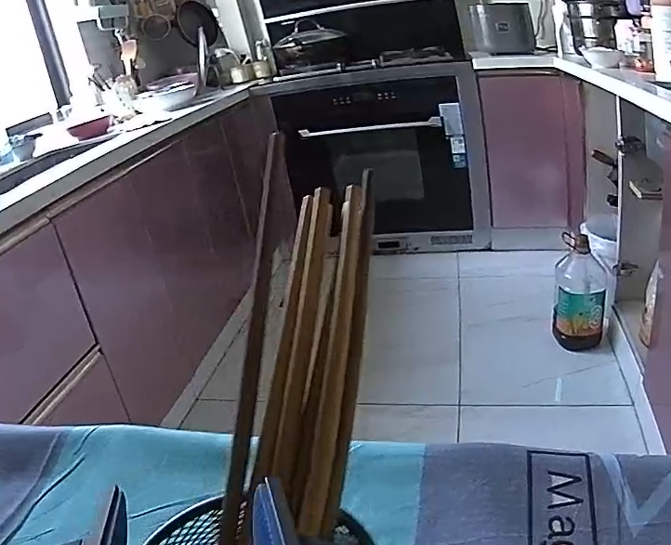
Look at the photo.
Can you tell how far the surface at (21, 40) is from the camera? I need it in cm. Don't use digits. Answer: one hundred ninety-two centimetres
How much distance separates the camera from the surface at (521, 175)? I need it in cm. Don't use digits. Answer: two hundred twenty-six centimetres
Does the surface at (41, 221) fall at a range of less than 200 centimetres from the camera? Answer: yes
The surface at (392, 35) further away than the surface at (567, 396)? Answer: yes
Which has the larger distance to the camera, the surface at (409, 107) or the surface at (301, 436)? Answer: the surface at (409, 107)
